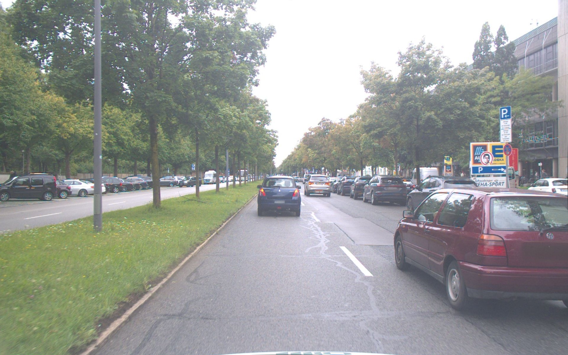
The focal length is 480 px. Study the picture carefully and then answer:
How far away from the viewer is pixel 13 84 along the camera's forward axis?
32744 millimetres

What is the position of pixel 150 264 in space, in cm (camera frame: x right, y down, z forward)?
(-206, 127, 709)

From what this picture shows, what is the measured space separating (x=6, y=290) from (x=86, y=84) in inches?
358

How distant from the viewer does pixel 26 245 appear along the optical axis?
8557mm

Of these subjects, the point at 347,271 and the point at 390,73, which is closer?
the point at 347,271

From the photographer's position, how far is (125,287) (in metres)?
5.67

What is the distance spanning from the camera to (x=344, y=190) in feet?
131

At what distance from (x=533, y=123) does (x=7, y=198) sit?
50.5 m

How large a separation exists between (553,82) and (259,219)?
44.6 metres

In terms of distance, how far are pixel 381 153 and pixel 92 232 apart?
32.2 metres

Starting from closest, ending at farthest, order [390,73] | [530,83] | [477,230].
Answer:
1. [477,230]
2. [390,73]
3. [530,83]

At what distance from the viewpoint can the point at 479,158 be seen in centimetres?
2017

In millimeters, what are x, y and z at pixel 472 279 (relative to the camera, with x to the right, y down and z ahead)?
(2040, 1103, 5296)

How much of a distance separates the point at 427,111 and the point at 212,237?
1697cm

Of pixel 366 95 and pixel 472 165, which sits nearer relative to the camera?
pixel 472 165

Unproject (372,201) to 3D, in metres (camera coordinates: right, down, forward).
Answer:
(4.82, 1.46, 27.42)

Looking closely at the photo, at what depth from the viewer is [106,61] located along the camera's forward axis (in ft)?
43.0

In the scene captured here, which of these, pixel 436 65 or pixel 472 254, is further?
pixel 436 65

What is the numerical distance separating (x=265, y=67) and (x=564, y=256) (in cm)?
1519

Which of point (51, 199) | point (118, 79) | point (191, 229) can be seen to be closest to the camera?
point (191, 229)

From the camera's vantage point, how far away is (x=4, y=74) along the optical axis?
2980 cm

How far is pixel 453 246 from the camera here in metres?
5.80

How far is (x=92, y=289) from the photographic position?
5.30m
